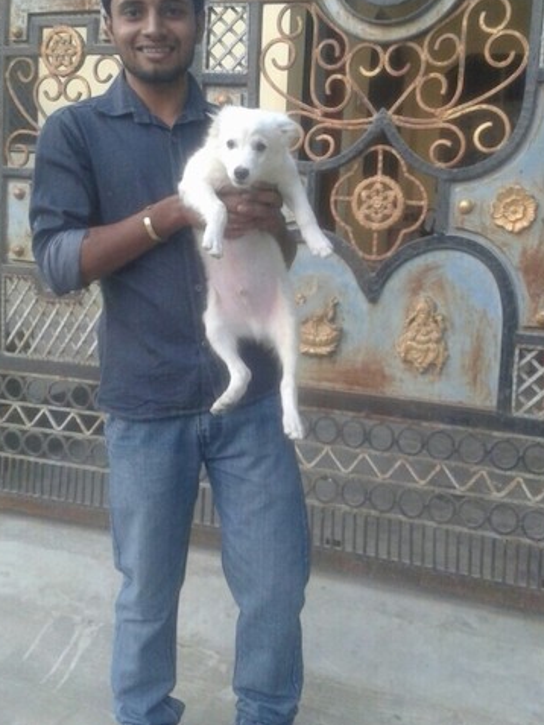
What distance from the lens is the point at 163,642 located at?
2.22 m

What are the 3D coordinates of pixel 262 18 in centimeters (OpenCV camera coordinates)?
(-4, -134, 328)

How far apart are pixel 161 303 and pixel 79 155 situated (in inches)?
15.7

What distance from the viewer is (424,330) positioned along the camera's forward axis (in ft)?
10.6

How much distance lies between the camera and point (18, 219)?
148 inches

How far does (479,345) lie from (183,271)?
1483 mm

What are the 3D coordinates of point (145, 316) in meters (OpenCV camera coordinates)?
(-0.31, -0.11, 2.09)

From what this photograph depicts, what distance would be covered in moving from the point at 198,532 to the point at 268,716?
1462 millimetres

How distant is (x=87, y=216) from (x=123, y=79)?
355mm

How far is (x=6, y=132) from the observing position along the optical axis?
12.1ft

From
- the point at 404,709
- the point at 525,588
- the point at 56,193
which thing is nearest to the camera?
the point at 56,193

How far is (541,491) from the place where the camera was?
3175 mm

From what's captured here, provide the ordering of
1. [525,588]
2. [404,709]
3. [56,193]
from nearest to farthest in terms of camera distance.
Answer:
[56,193] < [404,709] < [525,588]

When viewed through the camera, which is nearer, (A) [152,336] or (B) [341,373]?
(A) [152,336]

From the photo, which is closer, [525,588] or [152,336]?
[152,336]

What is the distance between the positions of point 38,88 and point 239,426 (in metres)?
2.20

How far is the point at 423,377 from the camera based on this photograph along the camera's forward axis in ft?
10.7

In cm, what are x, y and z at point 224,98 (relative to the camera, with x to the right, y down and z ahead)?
(-19, -106, 339)

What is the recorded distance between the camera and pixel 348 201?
130 inches

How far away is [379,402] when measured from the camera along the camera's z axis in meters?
3.33

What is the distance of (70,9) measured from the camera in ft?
11.6

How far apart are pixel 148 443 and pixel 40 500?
6.44 ft

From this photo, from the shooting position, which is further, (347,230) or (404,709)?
(347,230)
